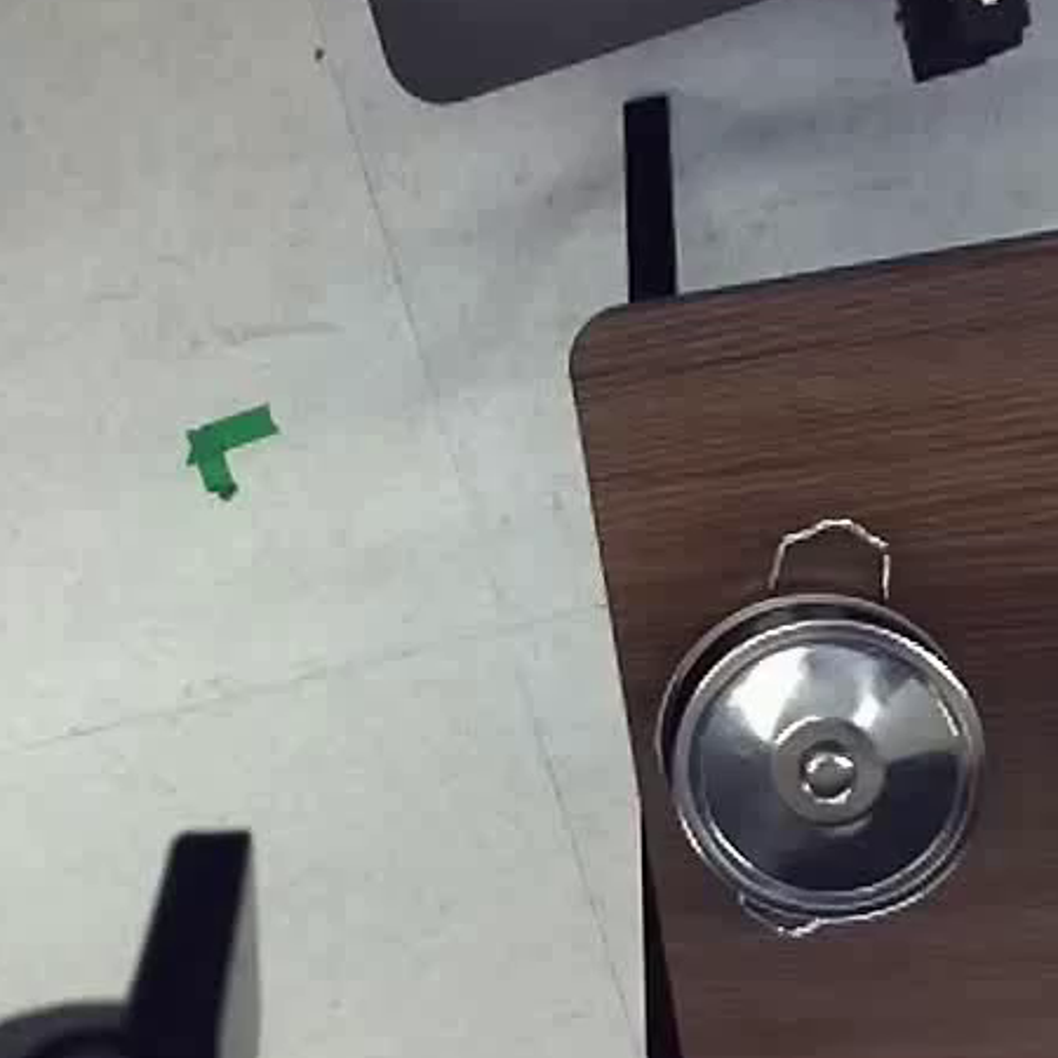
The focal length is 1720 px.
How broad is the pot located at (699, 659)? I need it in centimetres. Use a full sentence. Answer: The breadth of the pot located at (699, 659) is about 11 centimetres.
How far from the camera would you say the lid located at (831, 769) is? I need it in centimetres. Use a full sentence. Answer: From the viewpoint of this photo, the lid located at (831, 769) is 57 centimetres away.
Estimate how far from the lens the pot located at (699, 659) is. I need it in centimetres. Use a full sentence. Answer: The estimated depth of the pot located at (699, 659) from the camera is 58 centimetres.
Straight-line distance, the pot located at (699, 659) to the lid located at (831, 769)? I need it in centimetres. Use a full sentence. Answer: The distance of the pot located at (699, 659) from the lid located at (831, 769) is about 6 centimetres.
